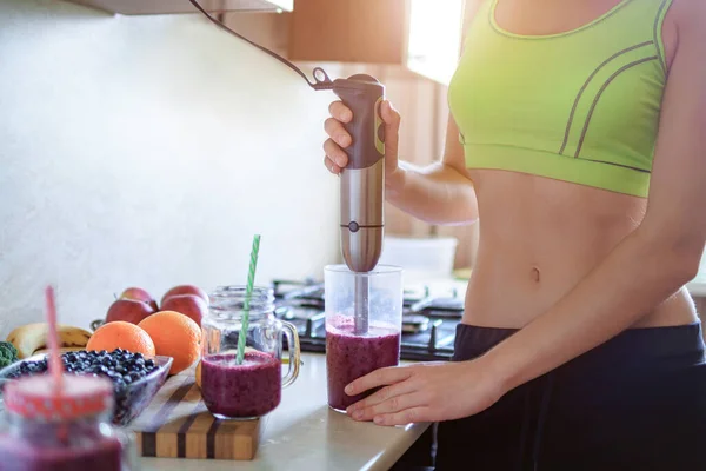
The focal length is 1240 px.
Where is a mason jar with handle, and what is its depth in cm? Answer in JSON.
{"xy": [258, 358], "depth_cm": 125.1}
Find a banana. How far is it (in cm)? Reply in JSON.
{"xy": [39, 338], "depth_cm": 143.7}
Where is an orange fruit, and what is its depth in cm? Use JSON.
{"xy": [121, 338], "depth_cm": 133.2}
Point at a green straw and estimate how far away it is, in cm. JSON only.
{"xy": [248, 297], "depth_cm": 125.3}
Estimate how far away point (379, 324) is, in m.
1.348
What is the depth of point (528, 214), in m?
1.361
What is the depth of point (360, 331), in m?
1.330
